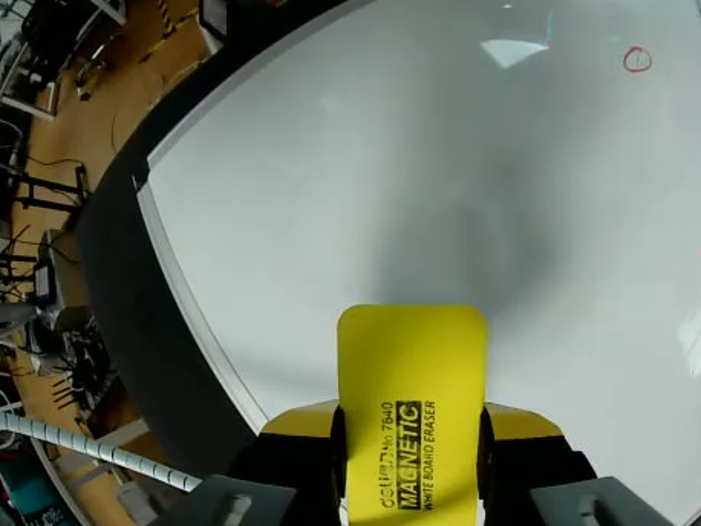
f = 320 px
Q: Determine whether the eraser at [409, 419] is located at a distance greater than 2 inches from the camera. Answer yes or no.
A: Yes.
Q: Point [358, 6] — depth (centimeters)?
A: 18.7
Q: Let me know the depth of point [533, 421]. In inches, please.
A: 2.9
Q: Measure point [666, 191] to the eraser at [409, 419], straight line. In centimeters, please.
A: 21.5
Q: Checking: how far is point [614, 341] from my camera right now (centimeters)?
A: 14.0
